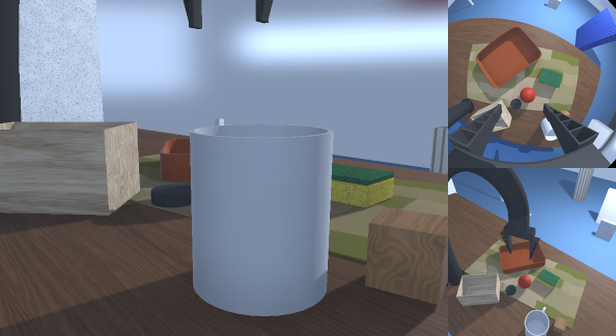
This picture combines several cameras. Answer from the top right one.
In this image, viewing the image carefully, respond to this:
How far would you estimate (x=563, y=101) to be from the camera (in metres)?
0.376

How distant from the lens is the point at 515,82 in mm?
331

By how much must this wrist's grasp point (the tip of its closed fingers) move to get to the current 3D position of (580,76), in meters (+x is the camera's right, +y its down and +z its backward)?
(0.310, -0.092, -0.237)

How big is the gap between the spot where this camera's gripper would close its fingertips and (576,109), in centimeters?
41.9

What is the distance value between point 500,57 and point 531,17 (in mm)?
1316

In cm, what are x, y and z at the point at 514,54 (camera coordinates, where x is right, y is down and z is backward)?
(-7.5, -13.6, -31.3)

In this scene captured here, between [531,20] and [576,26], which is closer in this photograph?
[531,20]

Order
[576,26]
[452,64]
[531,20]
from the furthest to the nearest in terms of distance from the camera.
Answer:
[576,26] → [531,20] → [452,64]

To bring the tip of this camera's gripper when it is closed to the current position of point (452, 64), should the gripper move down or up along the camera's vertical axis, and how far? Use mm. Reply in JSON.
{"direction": "up", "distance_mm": 181}

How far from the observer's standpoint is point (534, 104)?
1.166ft

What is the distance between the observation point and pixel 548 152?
0.486 m

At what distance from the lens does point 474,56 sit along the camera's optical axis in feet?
0.935

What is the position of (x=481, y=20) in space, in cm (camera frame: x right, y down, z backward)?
(-29.9, -40.2, -25.7)

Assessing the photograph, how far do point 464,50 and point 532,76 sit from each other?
434 millimetres

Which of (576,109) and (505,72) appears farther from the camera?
(576,109)

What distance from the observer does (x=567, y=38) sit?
112.4cm

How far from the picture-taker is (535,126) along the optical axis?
37.7 centimetres

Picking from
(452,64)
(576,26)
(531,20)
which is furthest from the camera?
(576,26)

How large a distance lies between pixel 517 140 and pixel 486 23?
2.476ft

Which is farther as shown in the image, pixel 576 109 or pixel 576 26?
pixel 576 26

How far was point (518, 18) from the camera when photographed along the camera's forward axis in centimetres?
96.4

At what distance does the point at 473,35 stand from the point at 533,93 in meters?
0.467

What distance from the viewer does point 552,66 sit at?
34.5cm

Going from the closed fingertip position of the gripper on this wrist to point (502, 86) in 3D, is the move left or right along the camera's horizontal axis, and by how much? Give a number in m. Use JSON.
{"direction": "left", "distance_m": 0.118}

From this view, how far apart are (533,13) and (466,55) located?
146.7cm

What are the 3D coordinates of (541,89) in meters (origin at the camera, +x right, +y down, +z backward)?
(0.045, 0.026, -0.351)

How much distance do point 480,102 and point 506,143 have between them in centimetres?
43.9
